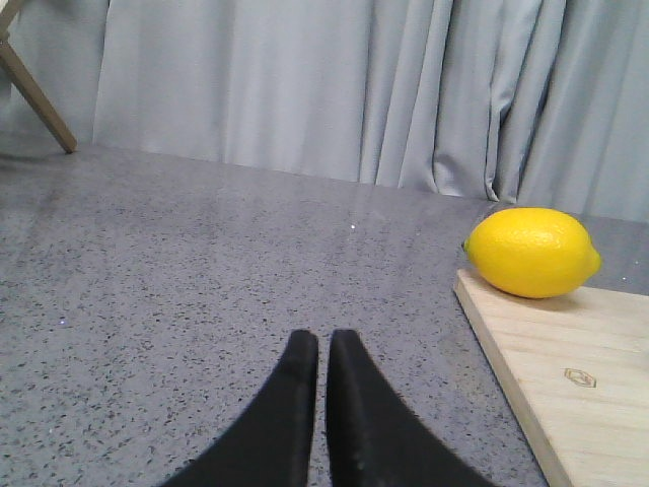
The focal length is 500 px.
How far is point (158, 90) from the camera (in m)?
0.662
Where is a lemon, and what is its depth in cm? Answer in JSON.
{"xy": [531, 252], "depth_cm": 34.3}
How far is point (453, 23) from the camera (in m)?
0.652
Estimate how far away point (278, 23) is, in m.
0.664
